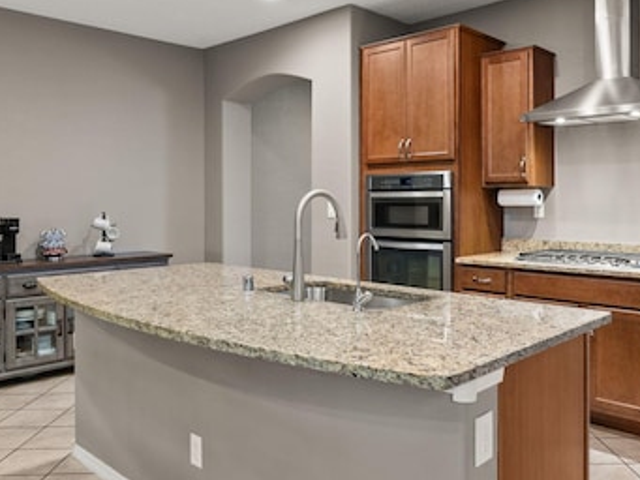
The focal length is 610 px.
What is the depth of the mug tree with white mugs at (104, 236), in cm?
509.4
